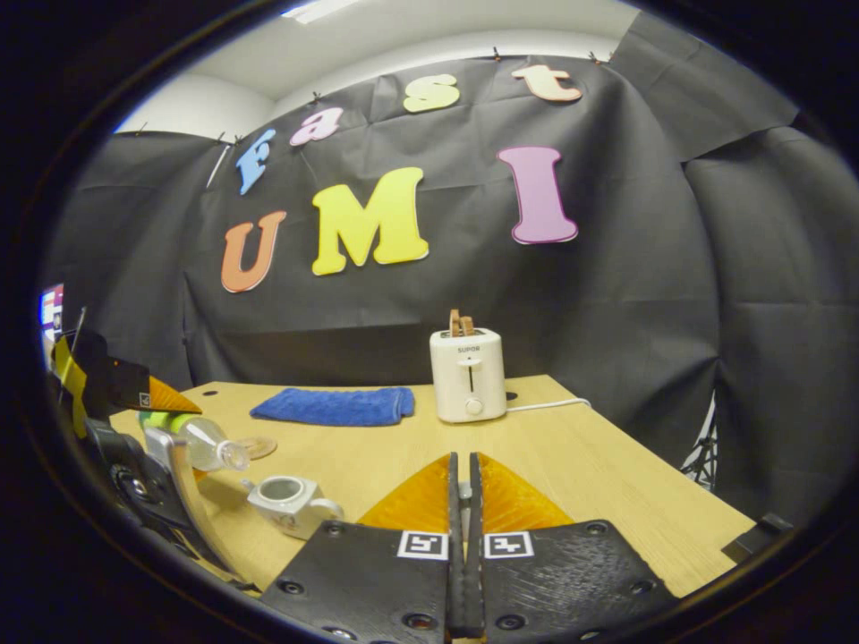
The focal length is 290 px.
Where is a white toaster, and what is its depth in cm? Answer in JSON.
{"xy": [466, 354], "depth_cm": 46.5}
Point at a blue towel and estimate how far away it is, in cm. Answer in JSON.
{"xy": [318, 408], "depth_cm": 51.5}
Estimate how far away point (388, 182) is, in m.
0.692
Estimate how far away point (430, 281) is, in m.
0.683
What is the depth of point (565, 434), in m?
0.390
